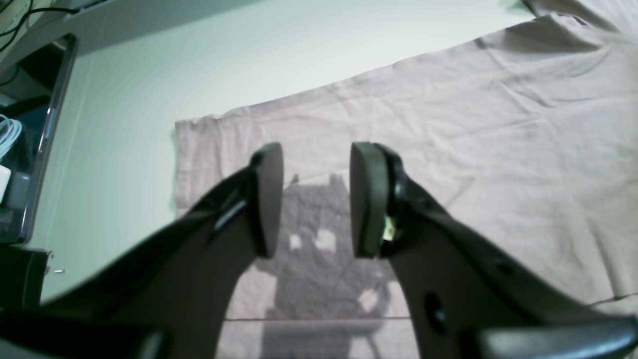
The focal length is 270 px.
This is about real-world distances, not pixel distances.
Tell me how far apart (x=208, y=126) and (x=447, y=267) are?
330mm

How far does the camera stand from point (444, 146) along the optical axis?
259 millimetres

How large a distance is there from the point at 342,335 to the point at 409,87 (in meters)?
0.25

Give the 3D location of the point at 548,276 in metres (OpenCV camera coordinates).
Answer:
(0.171, 0.072, 0.204)

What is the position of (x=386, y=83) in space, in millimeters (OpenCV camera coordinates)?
(67, -108, 294)

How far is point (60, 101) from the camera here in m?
0.40

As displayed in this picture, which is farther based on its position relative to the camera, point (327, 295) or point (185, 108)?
point (185, 108)

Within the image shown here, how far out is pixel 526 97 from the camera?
0.833 feet

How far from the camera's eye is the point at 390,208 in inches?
3.48

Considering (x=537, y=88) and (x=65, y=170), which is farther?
(x=65, y=170)

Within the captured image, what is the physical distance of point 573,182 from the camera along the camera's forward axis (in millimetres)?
221

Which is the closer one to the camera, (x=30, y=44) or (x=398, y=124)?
(x=398, y=124)

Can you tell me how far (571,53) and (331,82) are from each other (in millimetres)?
234

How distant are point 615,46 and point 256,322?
426mm

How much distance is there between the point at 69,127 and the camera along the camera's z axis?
0.39 meters

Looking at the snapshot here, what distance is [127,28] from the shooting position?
1.358 ft

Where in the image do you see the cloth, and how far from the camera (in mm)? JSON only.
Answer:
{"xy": [473, 125], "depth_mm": 258}

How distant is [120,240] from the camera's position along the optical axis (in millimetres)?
318
